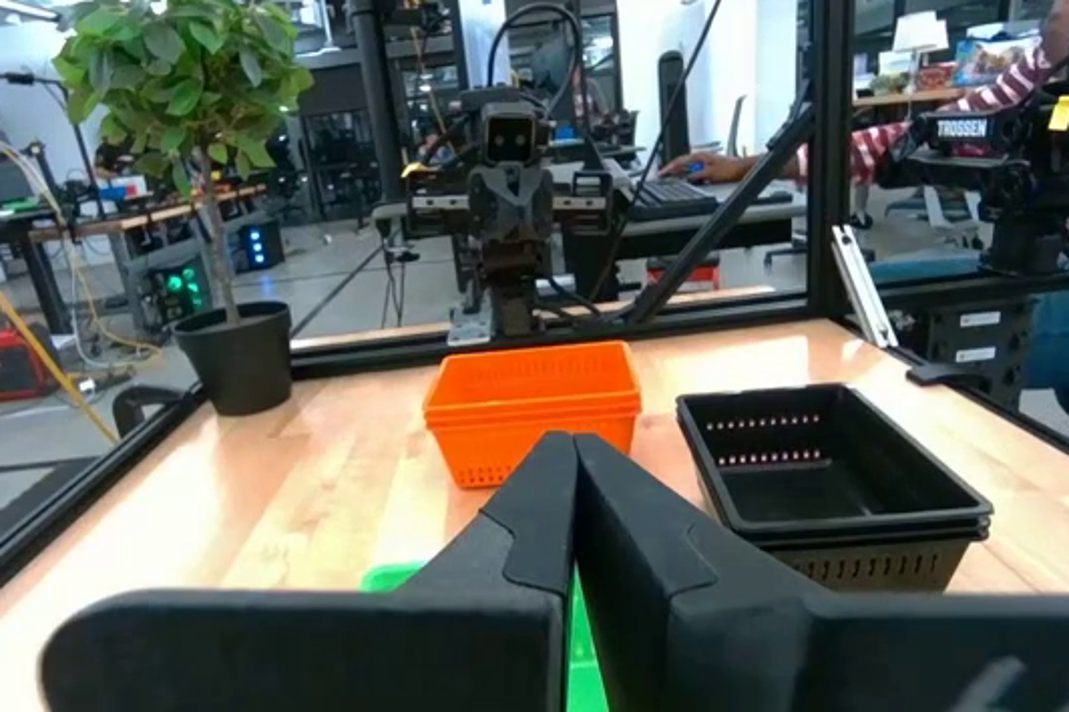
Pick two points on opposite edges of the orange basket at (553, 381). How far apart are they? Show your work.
Real size ≈ 14.7 cm
Opposite edges: (429, 424), (639, 406)
Size in pixels = √((639 − 429)² + (424 − 406)²) = 211 px
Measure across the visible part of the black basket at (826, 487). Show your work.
Real size ≈ 16.9 cm
Opposite edges: (712, 395), (945, 583)
Size in pixels = √((945 − 712)² + (583 − 395)²) = 299 px
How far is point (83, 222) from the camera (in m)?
4.24
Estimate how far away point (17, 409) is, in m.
3.44
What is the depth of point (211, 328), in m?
0.64
